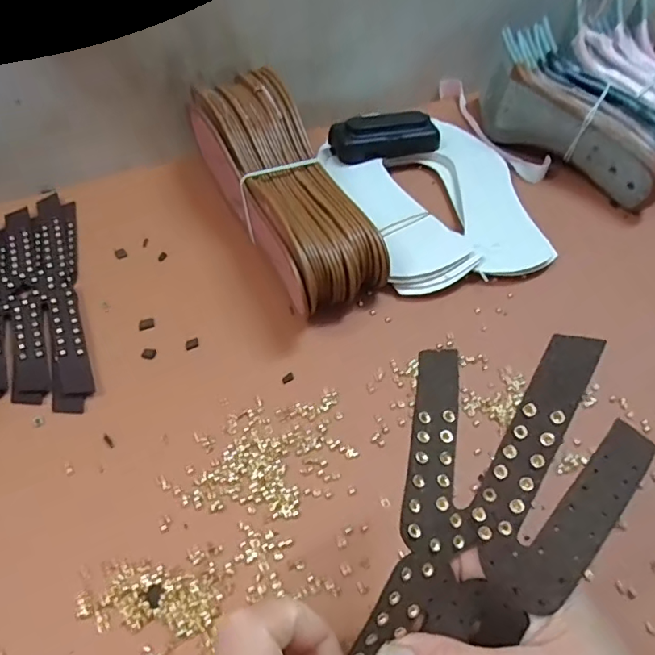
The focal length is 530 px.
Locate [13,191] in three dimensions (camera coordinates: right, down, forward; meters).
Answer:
(-0.280, -0.121, 0.472)

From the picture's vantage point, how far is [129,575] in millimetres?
282

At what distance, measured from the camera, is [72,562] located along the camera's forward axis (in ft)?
0.94

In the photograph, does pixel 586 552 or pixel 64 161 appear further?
pixel 64 161

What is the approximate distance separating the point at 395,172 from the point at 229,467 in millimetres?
358

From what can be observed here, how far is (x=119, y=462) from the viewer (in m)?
0.32

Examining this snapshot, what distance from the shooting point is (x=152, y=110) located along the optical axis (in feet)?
1.64

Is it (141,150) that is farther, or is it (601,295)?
(141,150)

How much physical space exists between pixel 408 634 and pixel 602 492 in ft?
0.30

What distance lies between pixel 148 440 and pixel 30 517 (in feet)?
0.24

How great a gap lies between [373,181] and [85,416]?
0.32 meters

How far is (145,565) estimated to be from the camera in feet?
0.94

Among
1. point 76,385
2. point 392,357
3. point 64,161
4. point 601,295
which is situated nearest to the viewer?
point 76,385

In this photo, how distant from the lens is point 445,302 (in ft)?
1.38

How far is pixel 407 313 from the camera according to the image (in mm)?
415

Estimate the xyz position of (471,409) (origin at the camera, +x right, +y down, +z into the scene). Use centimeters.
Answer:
(9.8, 5.6, 36.2)

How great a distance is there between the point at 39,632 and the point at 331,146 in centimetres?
45.5

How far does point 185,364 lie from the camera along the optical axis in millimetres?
375

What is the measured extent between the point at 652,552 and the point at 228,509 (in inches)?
9.65

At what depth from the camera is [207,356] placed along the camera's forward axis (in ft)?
1.25

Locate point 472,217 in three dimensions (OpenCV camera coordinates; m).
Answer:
(0.128, -0.098, 0.470)

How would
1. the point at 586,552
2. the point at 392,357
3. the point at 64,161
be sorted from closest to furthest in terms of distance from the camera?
the point at 586,552
the point at 392,357
the point at 64,161

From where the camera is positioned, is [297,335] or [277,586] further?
[297,335]
